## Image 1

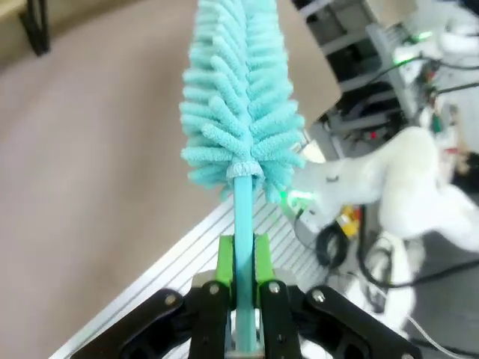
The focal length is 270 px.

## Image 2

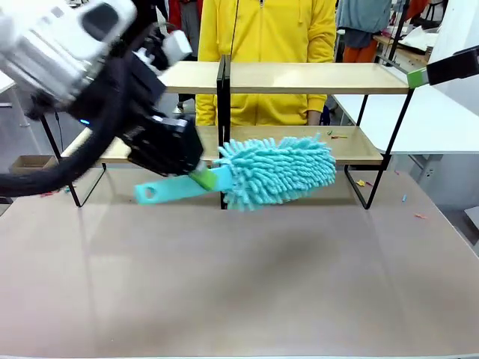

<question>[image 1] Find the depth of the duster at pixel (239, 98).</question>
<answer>Roughly 13.8 cm.</answer>
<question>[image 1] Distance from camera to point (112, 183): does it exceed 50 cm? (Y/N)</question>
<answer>N.</answer>
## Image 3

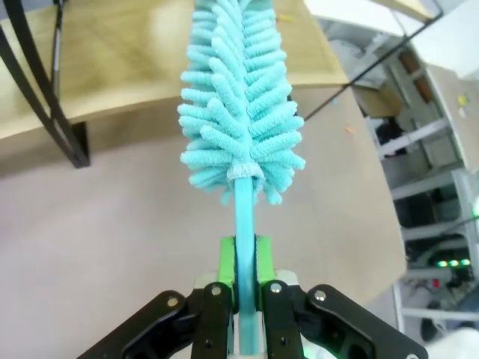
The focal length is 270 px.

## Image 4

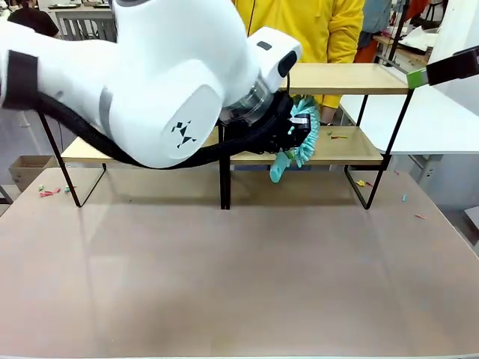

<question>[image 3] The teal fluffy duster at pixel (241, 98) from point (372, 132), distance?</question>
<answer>Roughly 191.7 cm.</answer>
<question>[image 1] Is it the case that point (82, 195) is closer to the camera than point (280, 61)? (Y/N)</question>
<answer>N.</answer>
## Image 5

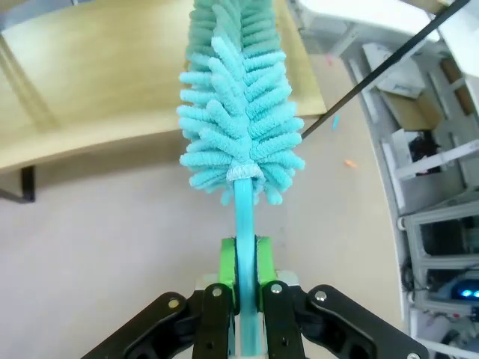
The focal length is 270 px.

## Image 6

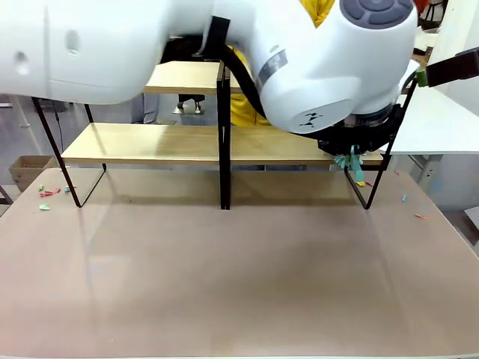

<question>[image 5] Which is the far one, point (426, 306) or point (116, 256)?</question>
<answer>Point (426, 306).</answer>
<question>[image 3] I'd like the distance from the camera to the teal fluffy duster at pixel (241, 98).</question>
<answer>Roughly 13.8 cm.</answer>
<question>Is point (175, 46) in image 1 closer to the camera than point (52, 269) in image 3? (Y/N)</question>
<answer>N.</answer>
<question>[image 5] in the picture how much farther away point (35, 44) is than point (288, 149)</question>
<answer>Roughly 8.0 cm.</answer>
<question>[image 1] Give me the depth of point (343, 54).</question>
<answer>Roughly 183.1 cm.</answer>
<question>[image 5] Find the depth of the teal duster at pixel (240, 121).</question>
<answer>Roughly 13.5 cm.</answer>
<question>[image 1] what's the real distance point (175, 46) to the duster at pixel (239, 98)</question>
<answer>Roughly 40.2 cm.</answer>
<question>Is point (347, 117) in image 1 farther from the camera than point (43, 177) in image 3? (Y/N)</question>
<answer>Y.</answer>
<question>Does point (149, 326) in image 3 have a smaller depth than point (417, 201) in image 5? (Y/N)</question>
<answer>Y.</answer>
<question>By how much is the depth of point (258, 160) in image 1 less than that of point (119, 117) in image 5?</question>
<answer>8.6 cm.</answer>
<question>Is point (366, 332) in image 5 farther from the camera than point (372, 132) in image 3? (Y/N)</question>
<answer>N.</answer>
